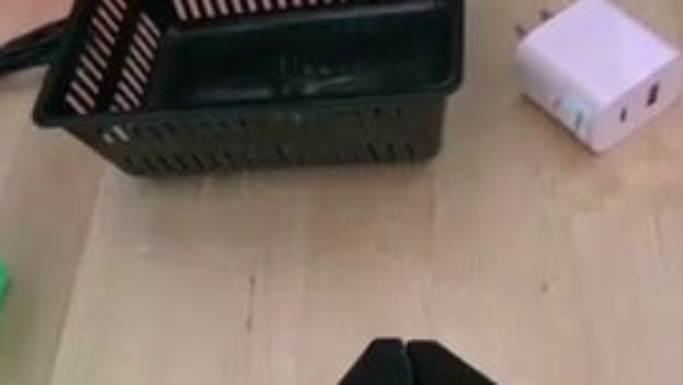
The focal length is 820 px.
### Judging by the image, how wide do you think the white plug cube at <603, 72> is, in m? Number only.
0.052

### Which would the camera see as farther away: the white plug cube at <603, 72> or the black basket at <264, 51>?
black basket

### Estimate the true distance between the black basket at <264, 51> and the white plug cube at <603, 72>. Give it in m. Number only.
0.146

